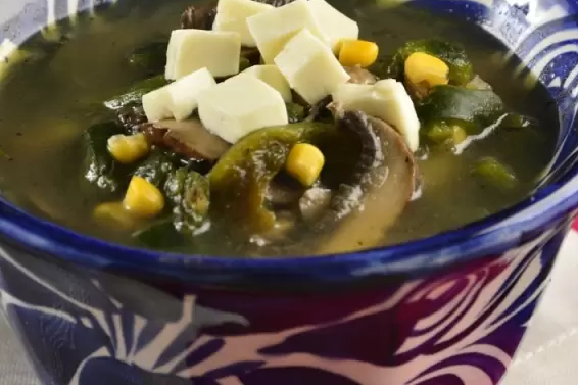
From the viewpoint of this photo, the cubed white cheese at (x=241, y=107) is 31.7 cm away.
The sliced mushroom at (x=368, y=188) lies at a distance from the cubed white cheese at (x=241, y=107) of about 3.2 cm.
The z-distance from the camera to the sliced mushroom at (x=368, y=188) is 31.3 cm.
